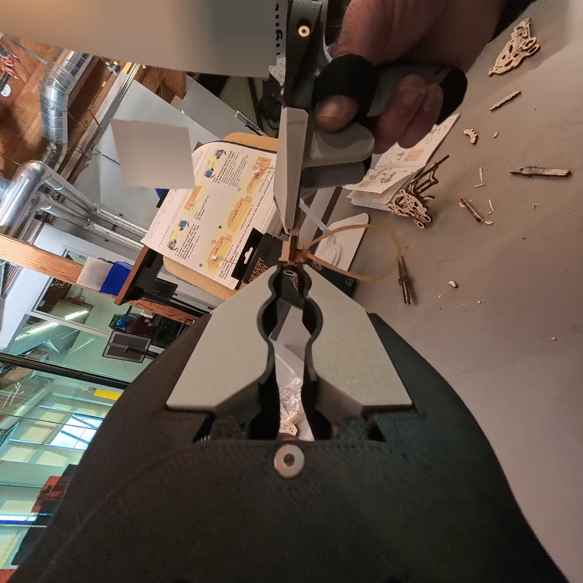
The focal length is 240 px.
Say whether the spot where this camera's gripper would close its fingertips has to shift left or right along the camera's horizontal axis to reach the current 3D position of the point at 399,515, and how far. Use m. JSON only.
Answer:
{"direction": "right", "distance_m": 0.018}

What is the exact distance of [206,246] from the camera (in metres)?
0.50

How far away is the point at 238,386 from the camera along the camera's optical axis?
68mm

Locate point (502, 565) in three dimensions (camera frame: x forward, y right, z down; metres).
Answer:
(0.038, 0.032, 0.042)

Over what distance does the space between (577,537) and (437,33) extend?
1.047 feet

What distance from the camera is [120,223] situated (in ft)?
12.69

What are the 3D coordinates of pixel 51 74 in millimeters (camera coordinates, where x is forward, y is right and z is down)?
(2349, -2308, -2086)

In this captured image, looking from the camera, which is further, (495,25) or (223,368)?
(495,25)

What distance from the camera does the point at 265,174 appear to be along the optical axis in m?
0.49

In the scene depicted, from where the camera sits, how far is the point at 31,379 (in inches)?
184.11

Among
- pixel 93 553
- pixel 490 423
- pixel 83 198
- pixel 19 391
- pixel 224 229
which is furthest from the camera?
pixel 19 391

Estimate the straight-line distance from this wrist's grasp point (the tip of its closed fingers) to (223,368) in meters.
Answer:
0.09

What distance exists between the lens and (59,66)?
237.1 cm

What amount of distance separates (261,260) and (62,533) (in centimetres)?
38.2

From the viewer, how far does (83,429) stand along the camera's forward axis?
444.2 cm

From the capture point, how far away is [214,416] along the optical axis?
0.203 feet

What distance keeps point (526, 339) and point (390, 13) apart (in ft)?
0.83

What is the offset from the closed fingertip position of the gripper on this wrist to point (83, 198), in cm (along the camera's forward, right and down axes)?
(311.9, -277.6, -122.9)

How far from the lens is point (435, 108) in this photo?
6.41 inches

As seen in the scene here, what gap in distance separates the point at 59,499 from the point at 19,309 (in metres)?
3.24

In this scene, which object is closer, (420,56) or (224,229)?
(420,56)

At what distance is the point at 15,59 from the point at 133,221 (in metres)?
2.01

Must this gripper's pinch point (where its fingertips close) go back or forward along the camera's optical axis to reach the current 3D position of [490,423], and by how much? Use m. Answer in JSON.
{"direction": "forward", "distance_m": 0.055}

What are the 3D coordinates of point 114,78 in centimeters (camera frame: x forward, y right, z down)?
(358.9, -260.0, -313.0)

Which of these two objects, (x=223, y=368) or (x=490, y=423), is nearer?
(x=223, y=368)

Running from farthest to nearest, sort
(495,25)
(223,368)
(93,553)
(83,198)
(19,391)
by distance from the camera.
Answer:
(19,391)
(83,198)
(495,25)
(223,368)
(93,553)

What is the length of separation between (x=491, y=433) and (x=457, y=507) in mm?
227
